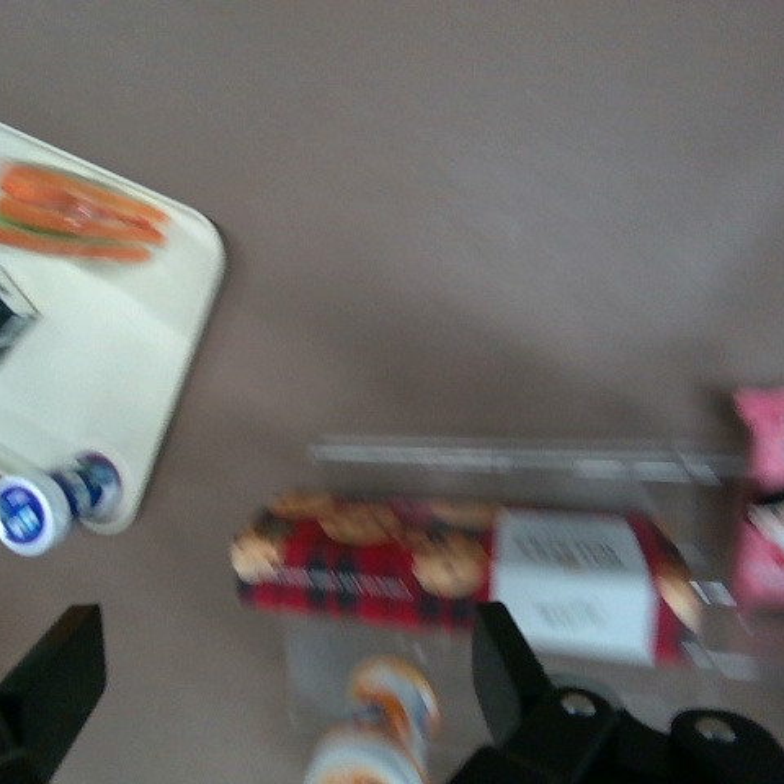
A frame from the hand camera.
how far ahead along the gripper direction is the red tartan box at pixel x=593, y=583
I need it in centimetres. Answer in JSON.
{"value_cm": 14.4}
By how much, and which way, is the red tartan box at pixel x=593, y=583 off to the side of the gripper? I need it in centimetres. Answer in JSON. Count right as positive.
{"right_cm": 13.5}
